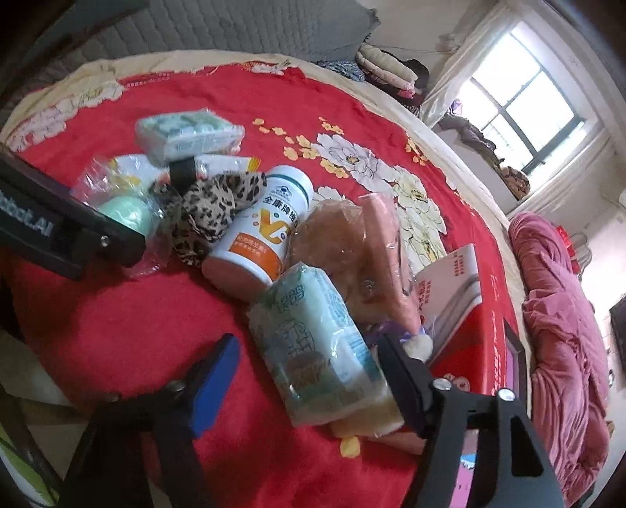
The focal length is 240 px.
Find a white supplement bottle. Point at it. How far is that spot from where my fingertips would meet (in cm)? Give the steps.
Where the fingertips would meet: at (312, 339), depth ≈ 12.9 cm
White supplement bottle: at (244, 263), depth ≈ 12.7 cm
Ahead = object depth - fingertip depth = 12.7 - 12.9 = -0.2 cm
Right of the fingertips ≈ -3.7 cm
Down from the fingertips ≈ -4.2 cm
Total distance = √(ahead² + right² + down²) = √((-0.2)² + (-3.7)² + (-4.2)²) = 5.6 cm
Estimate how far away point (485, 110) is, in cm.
202.3
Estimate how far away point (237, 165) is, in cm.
16.1
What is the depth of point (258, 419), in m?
0.111
